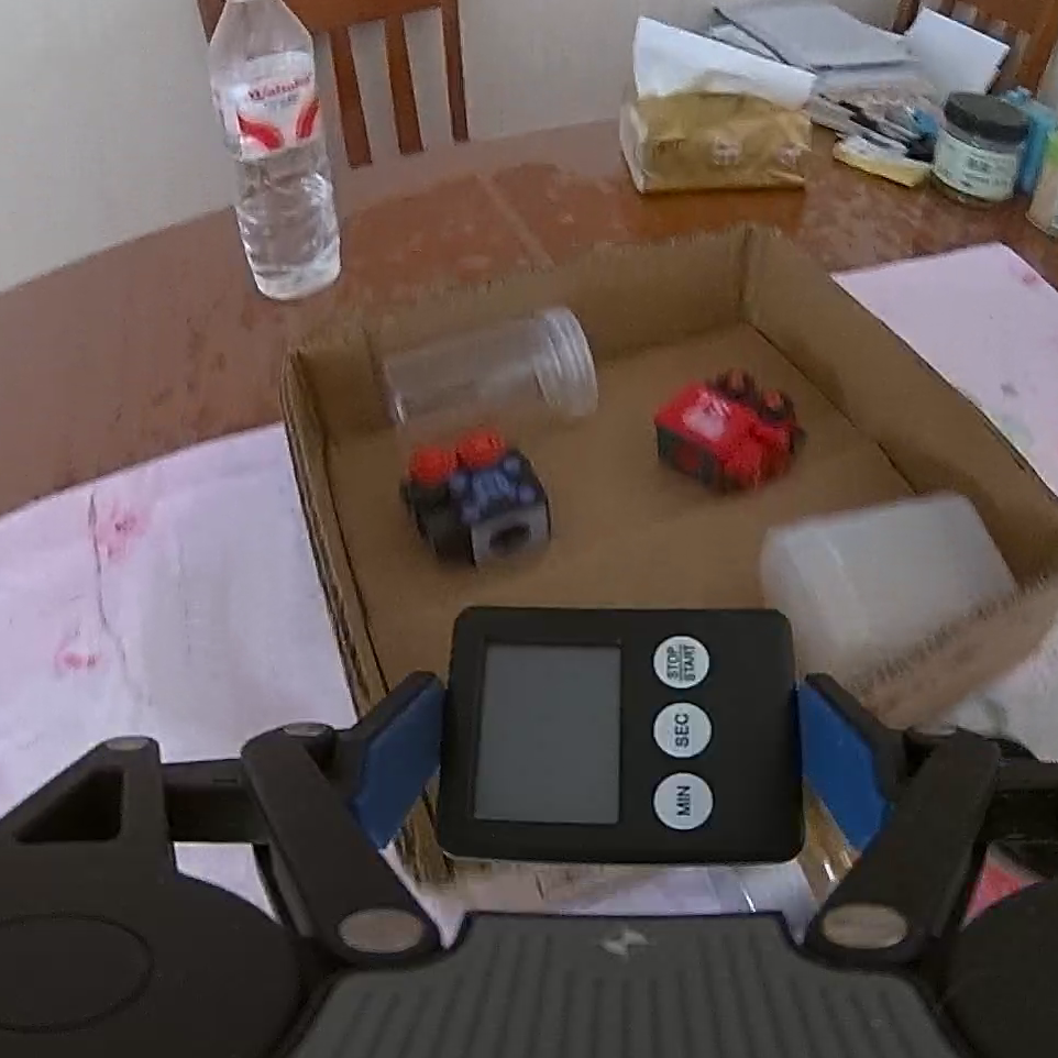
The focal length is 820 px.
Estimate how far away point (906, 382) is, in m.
0.333
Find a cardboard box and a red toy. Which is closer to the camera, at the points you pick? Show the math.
Cardboard box: pixel (672, 313), depth ≈ 41.9 cm
Red toy: pixel (727, 433), depth ≈ 33.9 cm
Comparison: 33.9 < 41.9
Closer: red toy
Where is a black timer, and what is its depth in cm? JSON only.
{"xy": [598, 736], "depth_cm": 13.3}
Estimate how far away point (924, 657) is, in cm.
22.4
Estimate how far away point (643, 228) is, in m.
0.535
